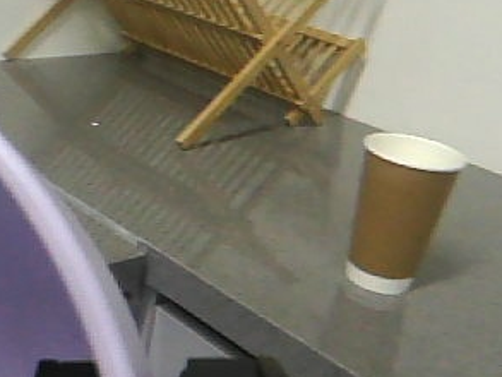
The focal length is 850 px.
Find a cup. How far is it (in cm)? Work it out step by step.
Location: (408, 172)
Edges: (393, 293), (417, 137)
Span in the image = √((417 − 393)² + (293 − 137)²) = 158 px
Real span ≈ 14.6 cm
Distance from the camera = focal length × real span / span in the image = 850 × 14.6 / 158 = 78.5 cm
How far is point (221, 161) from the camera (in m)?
1.054
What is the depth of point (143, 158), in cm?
102.8
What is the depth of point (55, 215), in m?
0.092
